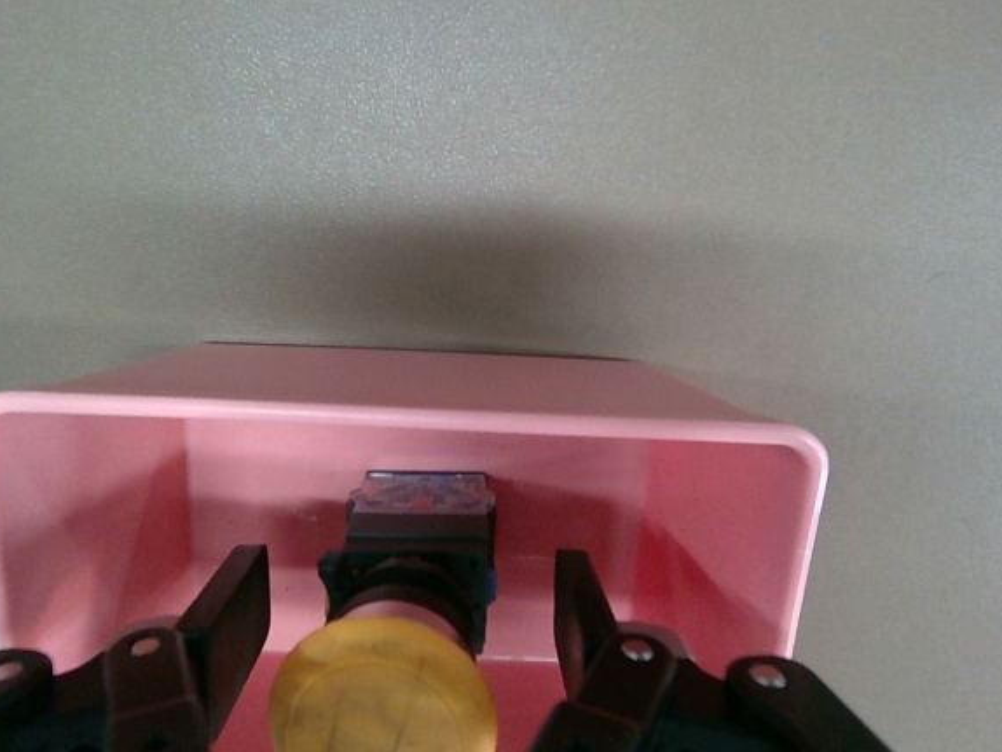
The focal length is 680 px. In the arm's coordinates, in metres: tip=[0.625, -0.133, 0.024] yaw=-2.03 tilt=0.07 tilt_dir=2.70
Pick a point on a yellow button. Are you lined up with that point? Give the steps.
Yellow button: at (383, 700)
Where the gripper would land: (421, 526)
Offset right in the picture ≈ -0.002 m
Offset up in the picture ≈ 0.011 m (as if seen from straight overhead; perspective puts the point's pixel below the landing spot)
Picture right, in the arm's axes = (cos(yaw), sin(yaw)) = (cos(-2.03), sin(-2.03)) = (-0.443, -0.896)
Picture up, in the arm's axes = (-sin(yaw), cos(yaw)) = (0.896, -0.443)
Move = offset right × picture right + offset up × picture up = -0.002 × (-0.443, -0.896) + 0.011 × (0.896, -0.443) = (0.011, -0.003) m
New position = tip + move = (0.625, -0.133) + (0.011, -0.003) = (0.636, -0.136) m
Length of the move = √(0.011² + (-0.003)²) = 0.011 m
Lined up (within 0.02 m)? 0.011 < 0.02, so yes
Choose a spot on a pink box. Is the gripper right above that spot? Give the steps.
Pink box: at (423, 410)
Where the gripper would land: (421, 526)
Offset right in the picture ≈ 0.005 m
Offset up in the picture ≈ 0.056 m
Picture right, in the arm's axes = (cos(yaw), sin(yaw)) = (cos(-2.03), sin(-2.03)) = (-0.443, -0.896)
Picture up, in the arm's axes = (-sin(yaw), cos(yaw)) = (0.896, -0.443)
Move = offset right × picture right + offset up × picture up = 0.005 × (-0.443, -0.896) + 0.056 × (0.896, -0.443) = (0.048, -0.029) m
New position = tip + move = (0.625, -0.133) + (0.048, -0.029) = (0.673, -0.162) m
Length of the move = √(0.048² + (-0.029)²) = 0.056 m
Lined up (within 0.02 m)? 0.056 ≥ 0.02, so no
